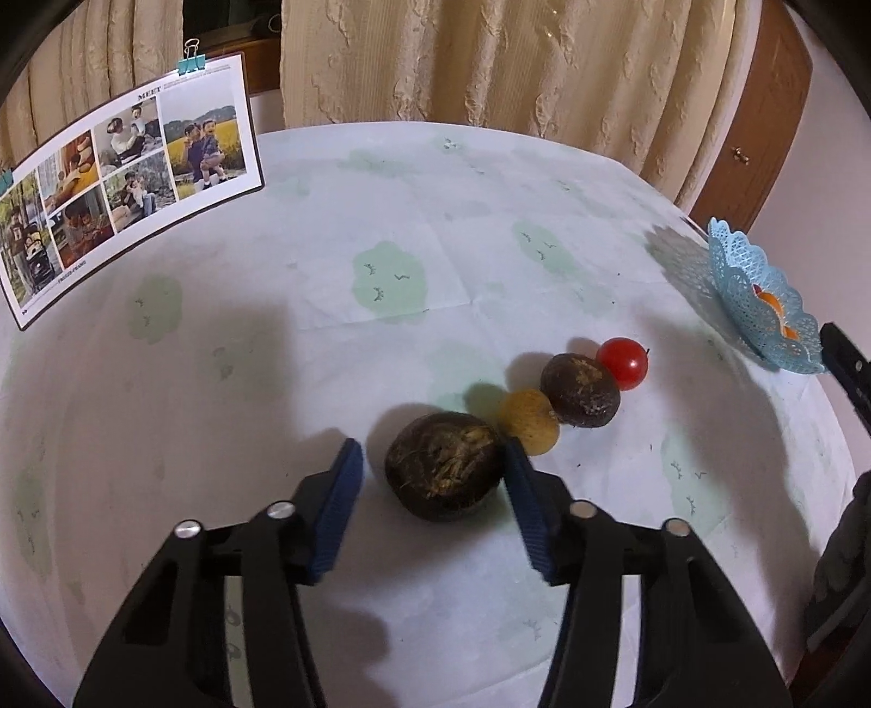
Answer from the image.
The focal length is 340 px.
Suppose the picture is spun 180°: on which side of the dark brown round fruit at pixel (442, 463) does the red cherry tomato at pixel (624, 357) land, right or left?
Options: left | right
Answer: left
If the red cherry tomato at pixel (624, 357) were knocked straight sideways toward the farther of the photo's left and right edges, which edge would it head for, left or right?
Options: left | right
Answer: left
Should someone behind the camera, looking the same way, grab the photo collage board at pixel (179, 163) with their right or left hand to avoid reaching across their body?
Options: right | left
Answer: left
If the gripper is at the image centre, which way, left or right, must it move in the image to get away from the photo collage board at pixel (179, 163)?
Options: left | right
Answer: right
